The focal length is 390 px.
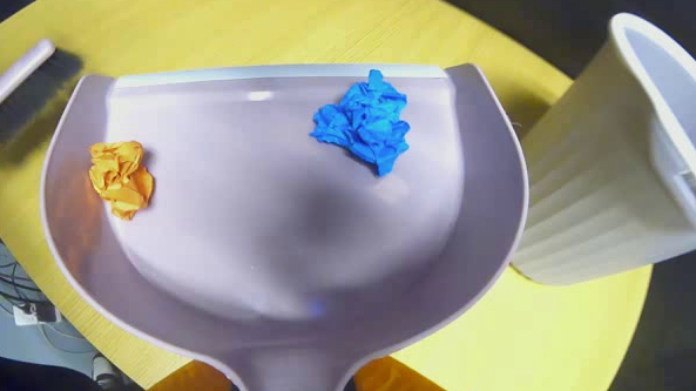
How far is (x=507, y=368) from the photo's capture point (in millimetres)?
286

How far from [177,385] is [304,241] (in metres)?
0.087

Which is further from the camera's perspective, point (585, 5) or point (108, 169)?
point (585, 5)

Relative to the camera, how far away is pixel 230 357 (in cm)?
11.0

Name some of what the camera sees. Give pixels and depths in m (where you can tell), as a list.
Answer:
- crumpled blue scrap (364, 120): 0.173 m
- pale lilac dustpan (289, 216): 0.165 m
- broom (13, 94)
- round yellow table (265, 6): 0.431 m
- white ribbed bin (623, 159)
- orange scrap (122, 176): 0.149 m

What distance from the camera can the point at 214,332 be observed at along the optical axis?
0.423 ft

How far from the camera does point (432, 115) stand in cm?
18.5

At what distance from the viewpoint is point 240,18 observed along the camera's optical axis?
412 mm

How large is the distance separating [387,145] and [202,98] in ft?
0.313

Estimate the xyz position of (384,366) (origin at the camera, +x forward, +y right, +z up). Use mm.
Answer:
(118, 15, -67)

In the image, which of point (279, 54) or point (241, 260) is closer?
point (241, 260)

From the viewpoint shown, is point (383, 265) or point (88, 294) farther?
point (383, 265)

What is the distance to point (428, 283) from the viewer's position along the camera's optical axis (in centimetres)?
15.2

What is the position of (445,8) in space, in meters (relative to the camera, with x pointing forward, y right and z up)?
(0.490, 0.158, 0.313)

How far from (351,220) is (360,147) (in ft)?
0.125

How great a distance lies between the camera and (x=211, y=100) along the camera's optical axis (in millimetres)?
172

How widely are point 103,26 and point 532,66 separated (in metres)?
0.607

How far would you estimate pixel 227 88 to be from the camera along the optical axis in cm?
17.2
